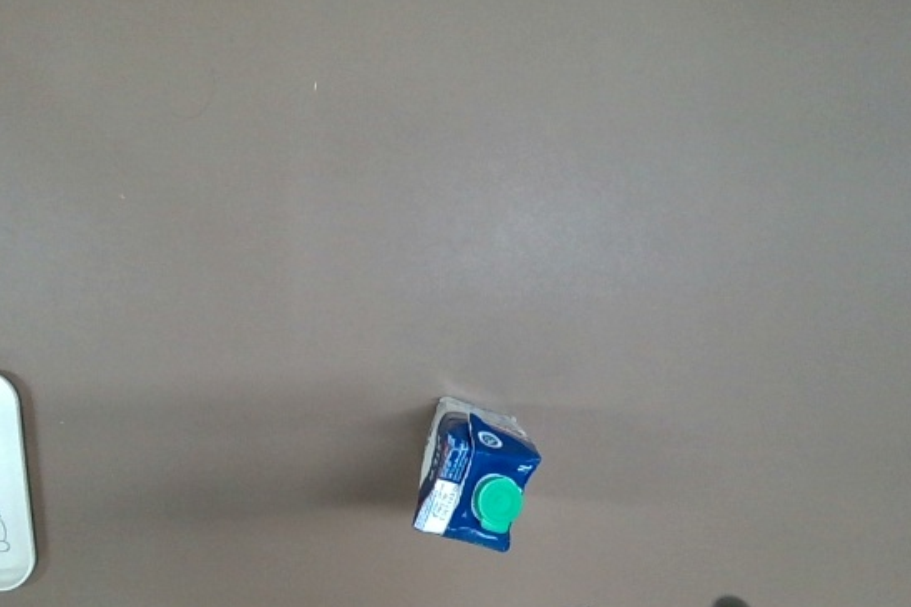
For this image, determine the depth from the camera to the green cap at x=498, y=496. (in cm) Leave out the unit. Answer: 41.9
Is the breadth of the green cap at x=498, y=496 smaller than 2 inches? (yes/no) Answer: yes
